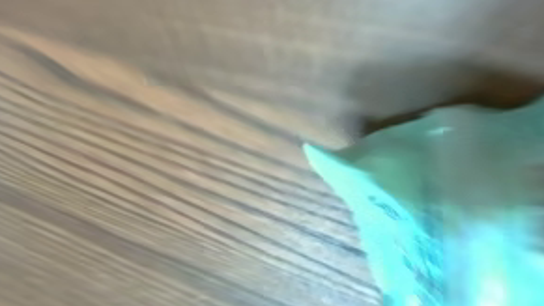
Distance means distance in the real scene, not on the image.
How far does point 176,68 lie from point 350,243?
0.270 ft

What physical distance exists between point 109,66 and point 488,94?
126 millimetres

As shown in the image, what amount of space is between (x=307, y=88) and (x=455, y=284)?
0.071 meters

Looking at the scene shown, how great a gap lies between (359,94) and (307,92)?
1.6cm

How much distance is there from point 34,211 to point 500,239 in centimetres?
19.1

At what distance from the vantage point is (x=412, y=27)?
168mm

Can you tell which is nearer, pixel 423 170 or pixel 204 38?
pixel 423 170

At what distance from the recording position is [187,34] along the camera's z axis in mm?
196

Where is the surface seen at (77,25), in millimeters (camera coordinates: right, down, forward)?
(-68, -45, 213)

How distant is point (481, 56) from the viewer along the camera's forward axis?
0.536 feet

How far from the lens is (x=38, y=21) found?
0.219 m

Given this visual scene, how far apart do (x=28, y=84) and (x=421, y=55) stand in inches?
5.84

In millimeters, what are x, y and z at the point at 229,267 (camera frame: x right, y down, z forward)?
(-16, 43, 227)

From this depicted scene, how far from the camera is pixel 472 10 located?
0.526ft

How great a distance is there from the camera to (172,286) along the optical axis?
24.3 centimetres

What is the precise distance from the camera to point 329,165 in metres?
0.188

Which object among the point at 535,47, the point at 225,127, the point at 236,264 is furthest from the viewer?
the point at 236,264

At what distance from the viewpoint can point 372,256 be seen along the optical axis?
0.191 meters

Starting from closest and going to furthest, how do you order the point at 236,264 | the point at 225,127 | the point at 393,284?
the point at 393,284, the point at 225,127, the point at 236,264

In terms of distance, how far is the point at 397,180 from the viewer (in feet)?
0.557

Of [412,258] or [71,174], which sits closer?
[412,258]

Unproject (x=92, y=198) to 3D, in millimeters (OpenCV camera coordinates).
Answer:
(-72, 19, 242)

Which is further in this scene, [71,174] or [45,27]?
[71,174]
